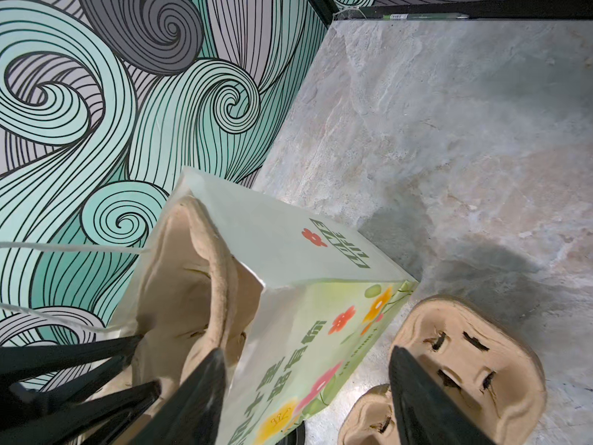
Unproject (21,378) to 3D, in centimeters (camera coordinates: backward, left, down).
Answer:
(-13.8, 14.3, 7.6)

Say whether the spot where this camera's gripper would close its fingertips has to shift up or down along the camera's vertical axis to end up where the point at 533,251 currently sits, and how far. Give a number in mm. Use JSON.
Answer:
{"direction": "up", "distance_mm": 22}

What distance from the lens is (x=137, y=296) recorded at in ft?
0.610

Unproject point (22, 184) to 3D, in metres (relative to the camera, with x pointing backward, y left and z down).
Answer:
(-0.381, 0.399, -0.052)

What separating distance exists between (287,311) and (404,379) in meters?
0.063

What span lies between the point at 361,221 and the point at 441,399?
307 millimetres

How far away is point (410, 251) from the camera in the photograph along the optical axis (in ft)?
1.051

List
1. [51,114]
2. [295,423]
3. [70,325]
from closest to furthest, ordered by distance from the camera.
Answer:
[295,423]
[51,114]
[70,325]

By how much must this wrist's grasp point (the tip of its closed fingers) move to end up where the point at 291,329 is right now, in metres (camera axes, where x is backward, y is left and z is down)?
(-0.051, 0.005, 0.009)

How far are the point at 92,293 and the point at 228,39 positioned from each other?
52.6 cm

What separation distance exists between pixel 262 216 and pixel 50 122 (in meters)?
0.397

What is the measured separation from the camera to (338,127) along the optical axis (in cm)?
43.6

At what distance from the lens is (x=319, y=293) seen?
148 mm

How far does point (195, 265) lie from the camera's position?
0.182 metres

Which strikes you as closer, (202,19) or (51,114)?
(51,114)

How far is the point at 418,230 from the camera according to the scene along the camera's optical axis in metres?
0.318

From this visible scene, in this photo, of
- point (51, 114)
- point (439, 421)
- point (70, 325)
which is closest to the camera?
point (439, 421)

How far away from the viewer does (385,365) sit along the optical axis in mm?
313

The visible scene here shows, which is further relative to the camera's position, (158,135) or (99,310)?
(99,310)

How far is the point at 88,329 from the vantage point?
513 millimetres

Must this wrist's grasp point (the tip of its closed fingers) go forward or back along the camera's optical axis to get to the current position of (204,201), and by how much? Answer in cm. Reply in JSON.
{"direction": "forward", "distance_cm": 5.7}

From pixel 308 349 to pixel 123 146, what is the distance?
443 mm

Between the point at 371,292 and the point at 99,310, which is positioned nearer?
the point at 371,292

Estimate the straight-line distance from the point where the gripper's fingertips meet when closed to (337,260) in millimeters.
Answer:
102

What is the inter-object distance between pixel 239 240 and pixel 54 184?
44.0 cm

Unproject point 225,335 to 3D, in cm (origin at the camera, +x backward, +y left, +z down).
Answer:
(-11.8, 3.3, 4.9)

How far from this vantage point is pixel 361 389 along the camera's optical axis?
0.327m
